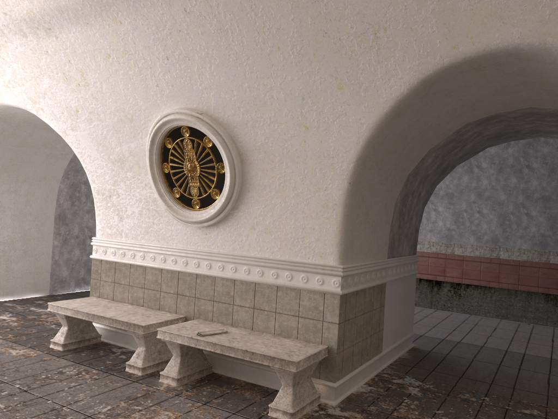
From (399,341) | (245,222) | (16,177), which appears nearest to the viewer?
(245,222)

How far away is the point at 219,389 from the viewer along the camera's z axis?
14.7 ft

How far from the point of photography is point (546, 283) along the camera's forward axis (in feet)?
34.8

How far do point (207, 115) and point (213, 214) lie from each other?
984 millimetres

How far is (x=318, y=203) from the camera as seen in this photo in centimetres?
438

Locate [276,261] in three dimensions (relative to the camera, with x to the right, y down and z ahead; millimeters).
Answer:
(-29, 499, 4637)

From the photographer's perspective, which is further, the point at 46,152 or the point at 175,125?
the point at 46,152

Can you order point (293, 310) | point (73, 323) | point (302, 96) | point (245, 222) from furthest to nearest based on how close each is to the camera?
1. point (73, 323)
2. point (245, 222)
3. point (293, 310)
4. point (302, 96)

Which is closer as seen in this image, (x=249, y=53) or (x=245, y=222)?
(x=249, y=53)

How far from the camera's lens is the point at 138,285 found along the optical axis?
5.56m

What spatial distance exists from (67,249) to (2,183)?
5.53 ft

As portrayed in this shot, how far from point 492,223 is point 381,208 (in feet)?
23.8

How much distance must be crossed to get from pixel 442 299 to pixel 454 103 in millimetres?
8480

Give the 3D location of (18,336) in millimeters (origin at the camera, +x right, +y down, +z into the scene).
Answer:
(-3132, 1522, 5805)

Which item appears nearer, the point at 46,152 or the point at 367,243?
the point at 367,243

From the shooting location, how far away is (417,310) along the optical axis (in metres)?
9.17

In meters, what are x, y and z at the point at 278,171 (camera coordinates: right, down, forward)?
(0.00, -0.35, 4.52)

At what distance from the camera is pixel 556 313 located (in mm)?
10580

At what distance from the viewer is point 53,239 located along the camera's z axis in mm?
8480

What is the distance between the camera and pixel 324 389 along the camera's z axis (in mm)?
4332

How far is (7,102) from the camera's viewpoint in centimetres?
615

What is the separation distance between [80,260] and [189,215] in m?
4.85

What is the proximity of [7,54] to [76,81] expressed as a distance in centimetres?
96
